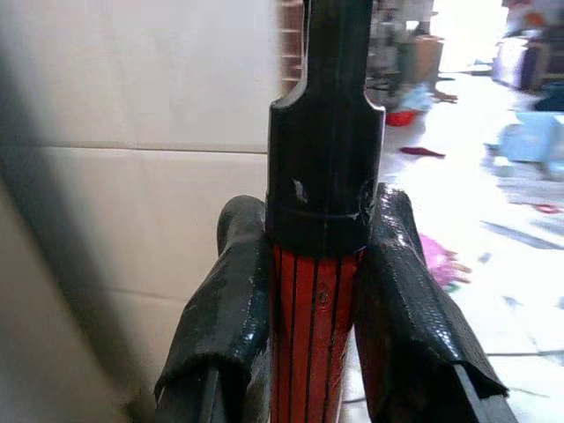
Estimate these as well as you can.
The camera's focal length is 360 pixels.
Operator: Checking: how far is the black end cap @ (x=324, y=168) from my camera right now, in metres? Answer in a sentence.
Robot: Seen from the camera, the black end cap @ (x=324, y=168) lies at a depth of 0.065 metres.
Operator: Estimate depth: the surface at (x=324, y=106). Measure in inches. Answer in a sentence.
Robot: The surface at (x=324, y=106) sits 2.5 inches from the camera.
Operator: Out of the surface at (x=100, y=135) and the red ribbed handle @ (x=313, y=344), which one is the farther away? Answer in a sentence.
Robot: Checking the surface at (x=100, y=135) against the red ribbed handle @ (x=313, y=344), the farther from the camera turns out to be the surface at (x=100, y=135).
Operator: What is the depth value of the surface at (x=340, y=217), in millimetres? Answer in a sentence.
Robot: The surface at (x=340, y=217) lies at roughly 68 millimetres from the camera.
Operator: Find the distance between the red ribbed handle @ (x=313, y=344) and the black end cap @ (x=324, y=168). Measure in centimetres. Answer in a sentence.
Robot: A straight line from the red ribbed handle @ (x=313, y=344) to the black end cap @ (x=324, y=168) would be 4.2 centimetres long.
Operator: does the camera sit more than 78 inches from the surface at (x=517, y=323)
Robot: Nope.
